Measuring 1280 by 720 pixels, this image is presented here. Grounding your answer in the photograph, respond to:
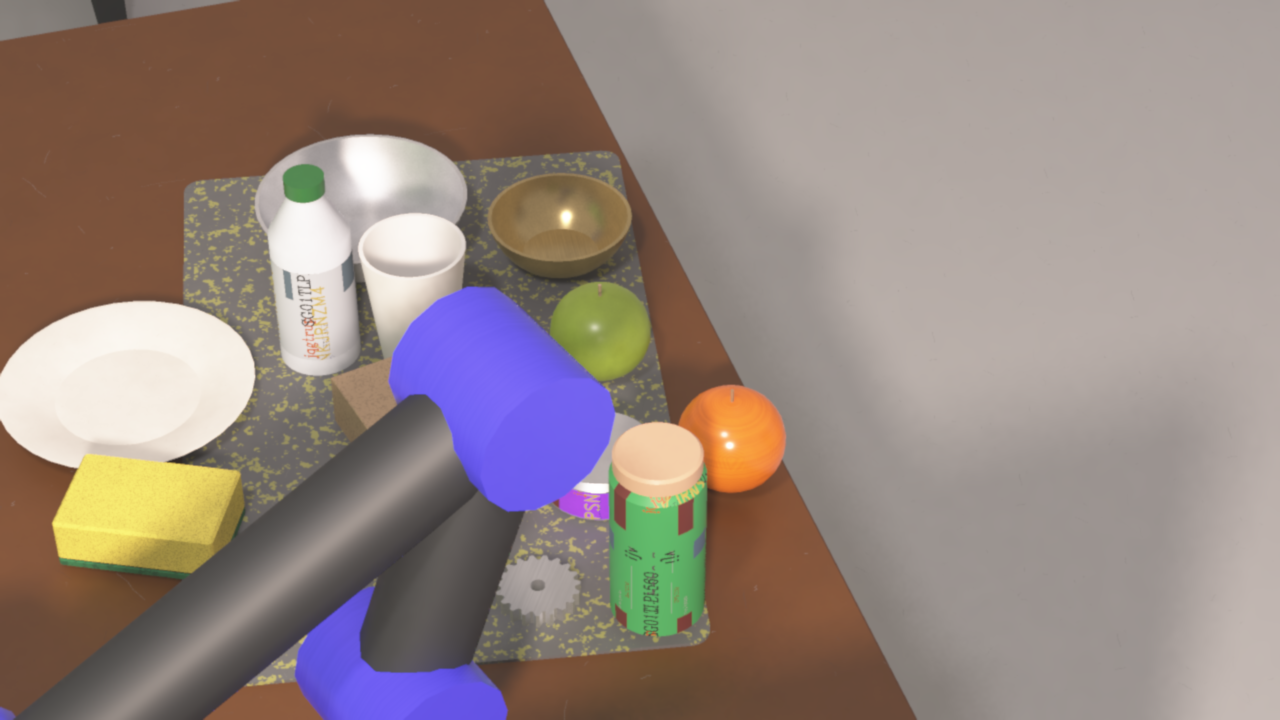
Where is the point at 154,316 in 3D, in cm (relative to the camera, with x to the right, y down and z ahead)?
(-37.0, -3.3, 209.7)

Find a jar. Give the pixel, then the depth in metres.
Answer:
(657,529), 1.787 metres

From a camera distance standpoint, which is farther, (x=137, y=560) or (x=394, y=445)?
(x=137, y=560)

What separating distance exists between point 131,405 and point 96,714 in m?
0.584

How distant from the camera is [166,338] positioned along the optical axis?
82.10 inches

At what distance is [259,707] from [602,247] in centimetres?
52.5

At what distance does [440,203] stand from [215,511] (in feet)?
1.287

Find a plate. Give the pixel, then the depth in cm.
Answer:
[126, 383], 205.3 cm

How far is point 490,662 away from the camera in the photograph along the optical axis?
6.052 feet

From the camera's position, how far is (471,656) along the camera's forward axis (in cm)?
157.2

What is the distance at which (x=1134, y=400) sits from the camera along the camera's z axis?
3.158 meters

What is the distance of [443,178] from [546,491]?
72.6cm

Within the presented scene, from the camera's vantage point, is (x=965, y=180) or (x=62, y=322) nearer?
(x=62, y=322)

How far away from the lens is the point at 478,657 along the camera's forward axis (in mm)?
1847

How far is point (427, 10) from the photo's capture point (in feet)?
8.017

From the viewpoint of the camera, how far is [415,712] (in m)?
1.540

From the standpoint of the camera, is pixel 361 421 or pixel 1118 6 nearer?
pixel 361 421

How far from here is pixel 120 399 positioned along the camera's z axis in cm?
203.9

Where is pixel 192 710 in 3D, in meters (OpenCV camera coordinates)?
(-0.242, 0.190, 1.489)
